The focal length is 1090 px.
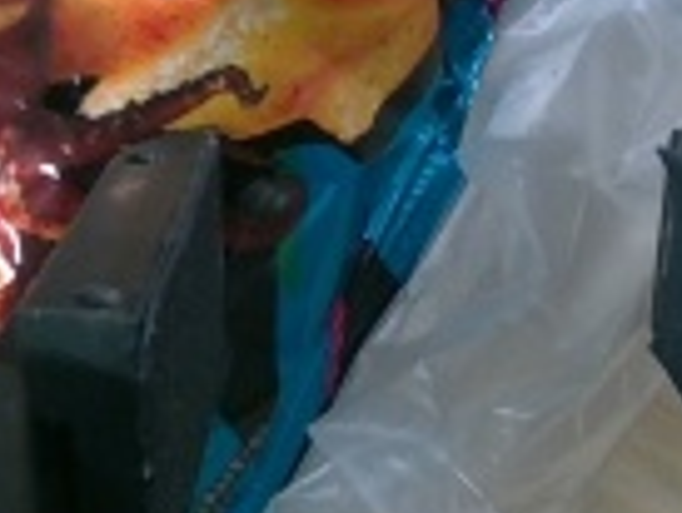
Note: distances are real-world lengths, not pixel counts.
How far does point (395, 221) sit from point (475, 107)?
2.1cm

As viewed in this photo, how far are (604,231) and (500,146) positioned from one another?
0.02 meters

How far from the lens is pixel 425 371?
131mm

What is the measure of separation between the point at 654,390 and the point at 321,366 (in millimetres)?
51

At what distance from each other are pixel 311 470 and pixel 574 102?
0.183ft

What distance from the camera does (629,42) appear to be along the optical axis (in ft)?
0.46

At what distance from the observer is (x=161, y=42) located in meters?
0.10

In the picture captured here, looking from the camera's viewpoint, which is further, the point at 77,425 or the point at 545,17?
the point at 545,17

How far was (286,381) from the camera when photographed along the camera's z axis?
10.5 cm

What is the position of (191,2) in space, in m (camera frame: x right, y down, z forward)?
(-0.014, -0.024, 0.102)

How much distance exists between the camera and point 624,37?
0.14 meters

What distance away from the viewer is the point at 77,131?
0.09m

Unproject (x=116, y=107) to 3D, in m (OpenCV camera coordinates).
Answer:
(-0.020, -0.013, 0.095)

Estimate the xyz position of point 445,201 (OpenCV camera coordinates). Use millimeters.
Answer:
(12, -6, 124)

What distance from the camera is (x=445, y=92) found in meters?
0.12

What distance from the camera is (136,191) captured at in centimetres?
8.4

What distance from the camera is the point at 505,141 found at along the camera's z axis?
13.0 cm

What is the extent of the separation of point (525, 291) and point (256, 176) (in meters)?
0.05

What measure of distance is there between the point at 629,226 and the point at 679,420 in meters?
0.03

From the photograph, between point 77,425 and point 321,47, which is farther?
point 321,47
